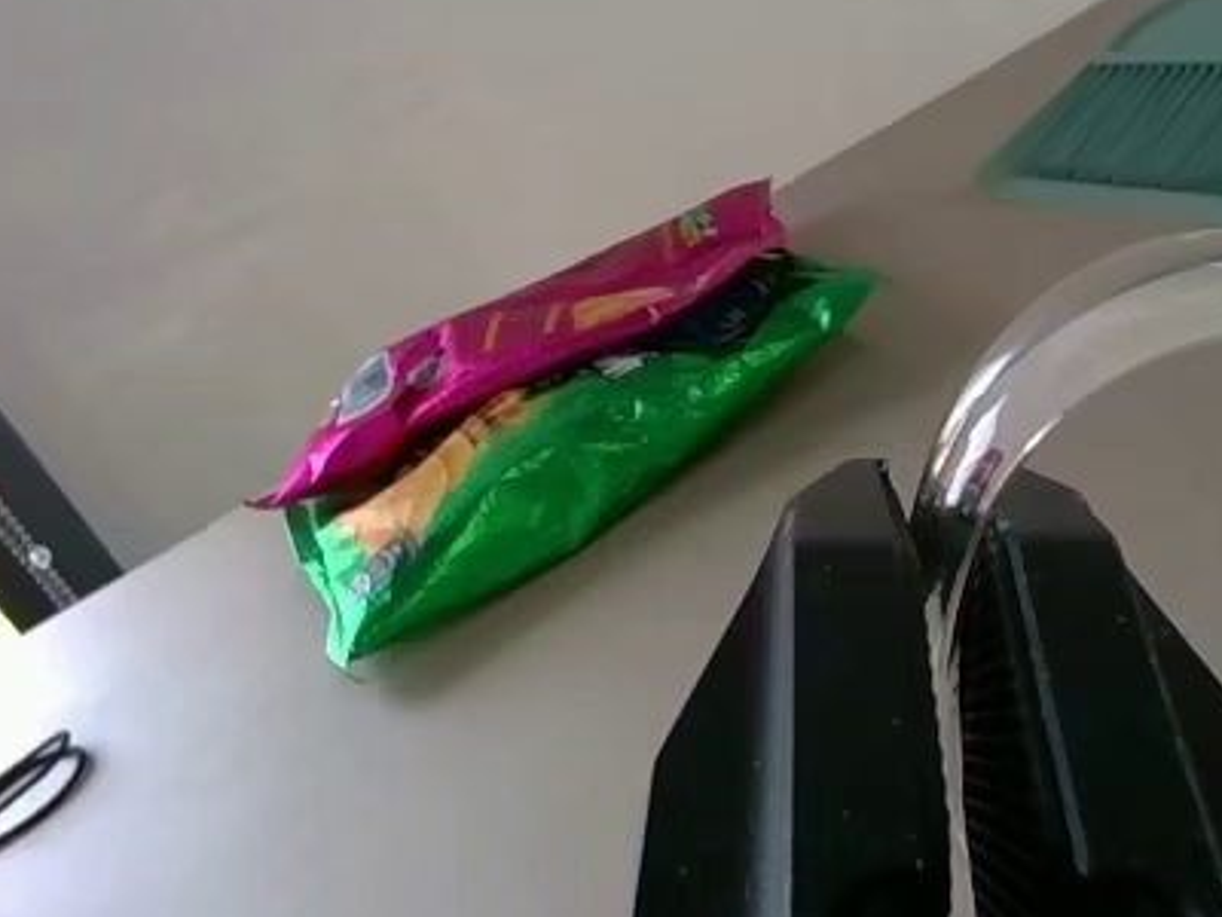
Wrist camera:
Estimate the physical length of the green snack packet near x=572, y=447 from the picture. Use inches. 7.4 in
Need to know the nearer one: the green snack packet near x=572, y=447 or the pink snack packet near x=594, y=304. the green snack packet
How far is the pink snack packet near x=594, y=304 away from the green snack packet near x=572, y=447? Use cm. 8.2 cm
